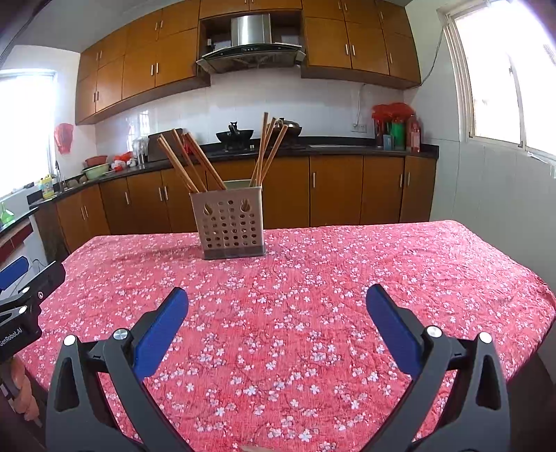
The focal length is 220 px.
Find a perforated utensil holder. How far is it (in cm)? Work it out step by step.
Position in the image: (228, 217)
Edge pixels: (196, 222), (262, 217)
Apparent size = sqrt((262 - 196)^2 + (222 - 217)^2) = 66 px
Physical size: about 12.8 cm
Distance = focal length * physical size / apparent size = 220 * 12.8 / 66 = 42.7 cm
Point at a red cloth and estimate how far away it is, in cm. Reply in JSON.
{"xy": [278, 358], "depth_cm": 21.2}
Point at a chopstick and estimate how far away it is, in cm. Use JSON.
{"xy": [195, 148], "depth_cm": 30.5}
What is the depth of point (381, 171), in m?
1.504
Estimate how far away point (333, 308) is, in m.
0.282
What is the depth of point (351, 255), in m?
0.414
